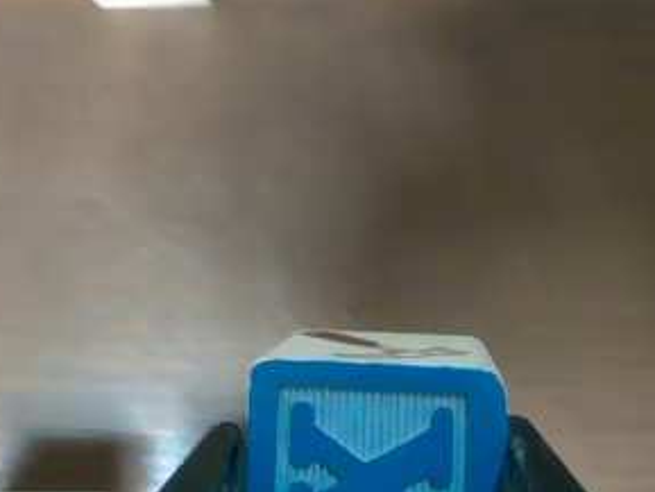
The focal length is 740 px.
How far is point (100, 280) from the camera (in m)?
0.184
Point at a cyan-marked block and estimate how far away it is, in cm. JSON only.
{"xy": [377, 404], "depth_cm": 8.4}
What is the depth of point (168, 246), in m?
0.185
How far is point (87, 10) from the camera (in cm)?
19.5
